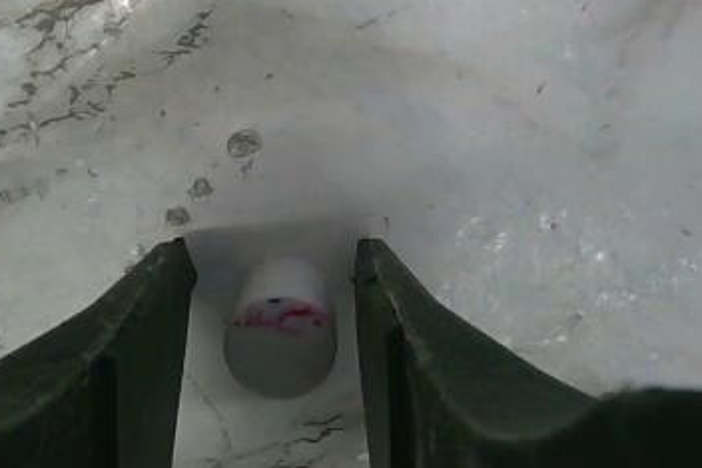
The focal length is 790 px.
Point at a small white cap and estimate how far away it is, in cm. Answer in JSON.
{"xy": [280, 325], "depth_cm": 13.4}
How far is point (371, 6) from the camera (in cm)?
14.5
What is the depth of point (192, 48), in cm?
14.7
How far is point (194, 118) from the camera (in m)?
0.149
